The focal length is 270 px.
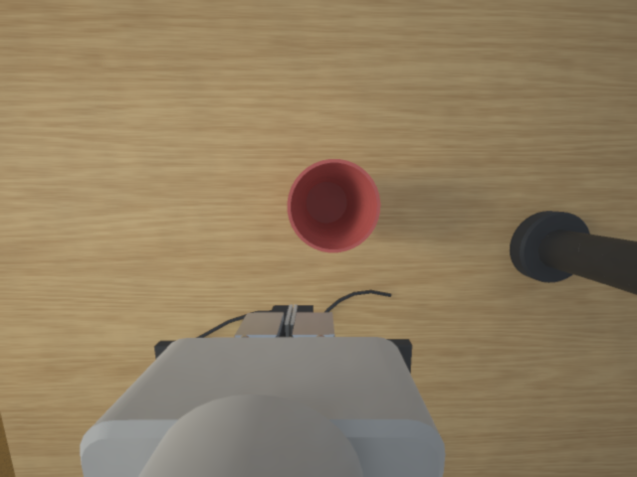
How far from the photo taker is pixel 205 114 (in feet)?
0.995

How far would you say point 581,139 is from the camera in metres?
0.323

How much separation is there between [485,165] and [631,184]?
19.2 cm

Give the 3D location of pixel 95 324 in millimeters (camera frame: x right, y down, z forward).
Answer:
(-288, 111, 342)

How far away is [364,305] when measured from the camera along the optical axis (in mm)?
350

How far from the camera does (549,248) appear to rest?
0.309m

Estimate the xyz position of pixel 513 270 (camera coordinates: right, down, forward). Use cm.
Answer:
(25.6, 4.3, 34.9)

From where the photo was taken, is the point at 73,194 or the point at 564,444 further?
the point at 564,444

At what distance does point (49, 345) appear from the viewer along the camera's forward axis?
0.345 m

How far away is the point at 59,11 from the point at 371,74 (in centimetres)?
34.0

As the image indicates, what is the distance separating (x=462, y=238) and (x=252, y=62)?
0.327m

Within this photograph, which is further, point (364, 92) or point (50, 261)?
point (50, 261)

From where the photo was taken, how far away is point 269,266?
337 mm

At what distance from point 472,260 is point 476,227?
0.044 m

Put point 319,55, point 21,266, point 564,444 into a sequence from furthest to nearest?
point 564,444, point 21,266, point 319,55

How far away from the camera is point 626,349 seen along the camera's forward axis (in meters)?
0.375

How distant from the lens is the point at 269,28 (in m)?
0.290
